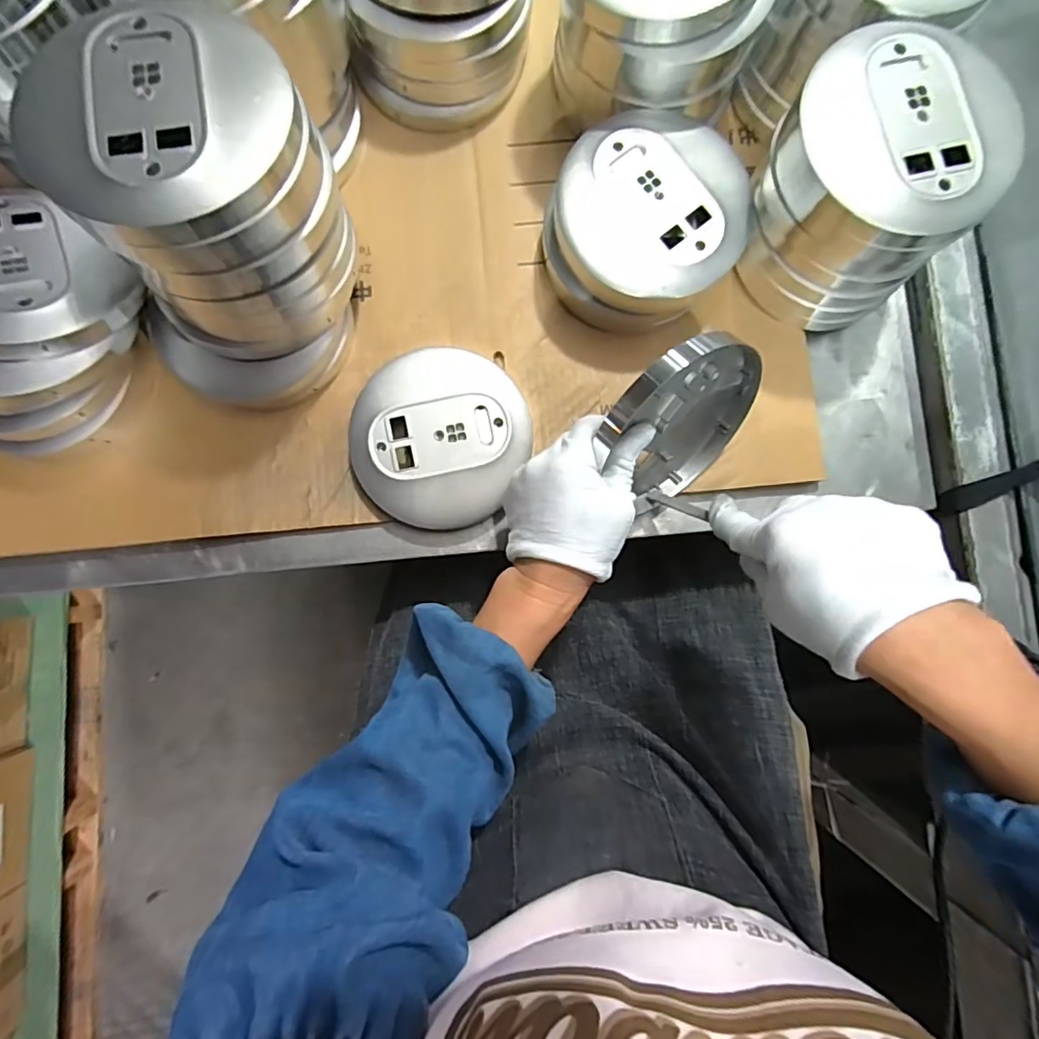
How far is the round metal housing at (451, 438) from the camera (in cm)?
40.9
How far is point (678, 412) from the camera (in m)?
0.361
